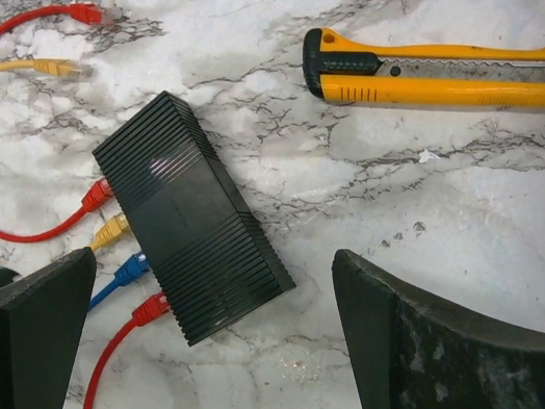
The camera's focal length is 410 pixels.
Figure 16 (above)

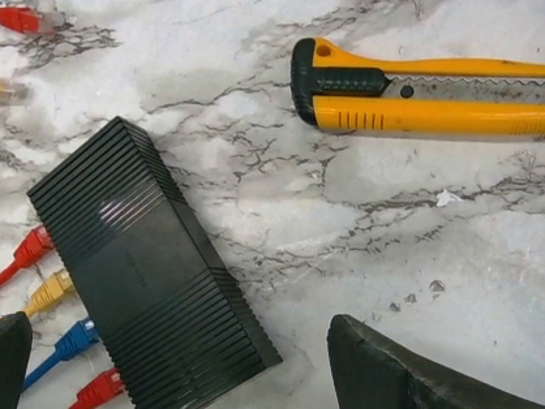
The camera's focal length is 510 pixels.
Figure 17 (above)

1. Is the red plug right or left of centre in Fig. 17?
left
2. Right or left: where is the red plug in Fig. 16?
left
